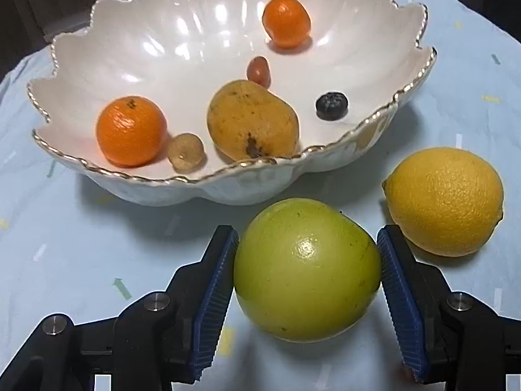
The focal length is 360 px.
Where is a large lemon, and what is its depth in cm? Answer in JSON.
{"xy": [443, 199], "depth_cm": 15.3}
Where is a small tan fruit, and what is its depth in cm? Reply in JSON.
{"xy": [186, 150], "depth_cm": 20.7}
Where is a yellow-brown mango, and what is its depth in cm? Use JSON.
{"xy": [252, 125], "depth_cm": 19.5}
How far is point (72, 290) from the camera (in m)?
0.16
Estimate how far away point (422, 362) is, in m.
0.06
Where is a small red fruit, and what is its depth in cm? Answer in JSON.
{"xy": [258, 69], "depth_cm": 26.6}
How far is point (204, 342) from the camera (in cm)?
7.0
